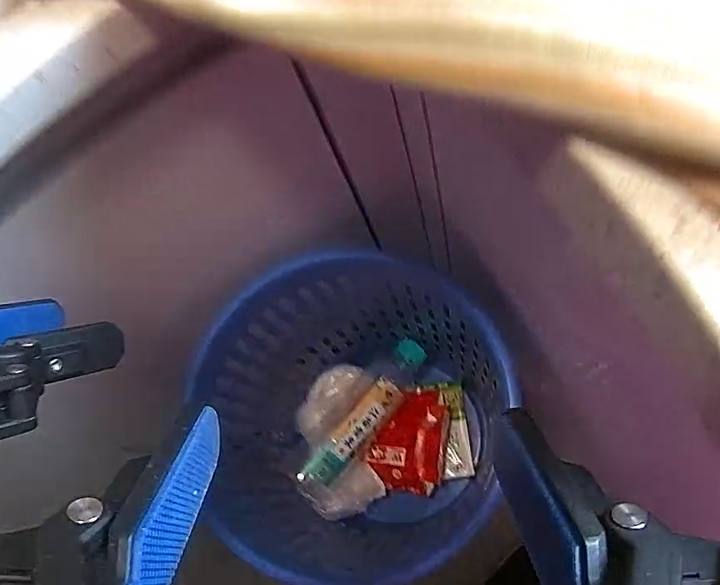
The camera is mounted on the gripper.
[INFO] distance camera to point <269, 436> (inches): 17.3
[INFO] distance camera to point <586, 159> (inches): 3.9
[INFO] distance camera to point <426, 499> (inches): 18.0
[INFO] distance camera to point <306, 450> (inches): 18.4
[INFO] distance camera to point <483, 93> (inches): 4.1
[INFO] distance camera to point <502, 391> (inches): 12.0
